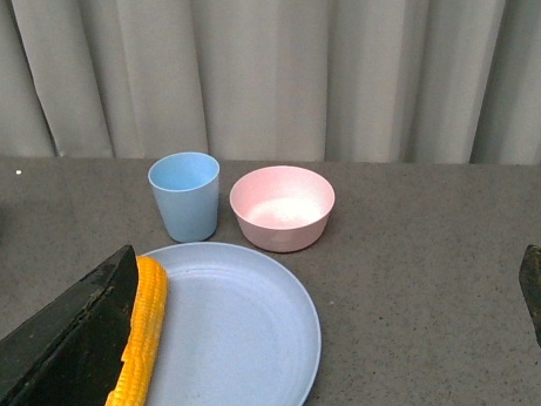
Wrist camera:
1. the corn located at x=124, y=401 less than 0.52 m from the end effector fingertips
Yes
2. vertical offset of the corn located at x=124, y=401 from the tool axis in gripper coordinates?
0.253 m down
